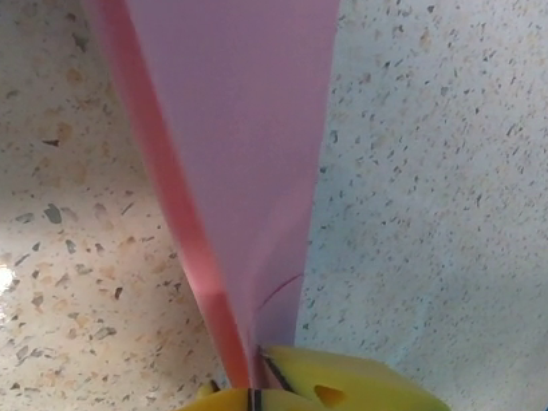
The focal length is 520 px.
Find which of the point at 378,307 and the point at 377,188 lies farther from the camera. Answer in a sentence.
Of the point at 378,307 and the point at 377,188, the camera is farther from the point at 378,307.
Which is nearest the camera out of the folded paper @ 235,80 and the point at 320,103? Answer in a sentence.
Looking at the folded paper @ 235,80 and the point at 320,103, what sits nearer the lens is the folded paper @ 235,80.
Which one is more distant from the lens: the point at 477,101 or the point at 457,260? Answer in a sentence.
Measured from the camera, the farther of the point at 477,101 and the point at 457,260 is the point at 457,260.
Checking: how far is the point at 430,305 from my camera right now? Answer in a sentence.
The estimated depth of the point at 430,305 from the camera is 26 cm.
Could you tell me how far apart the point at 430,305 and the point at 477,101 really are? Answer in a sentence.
The straight-line distance between the point at 430,305 and the point at 477,101 is 10 cm.
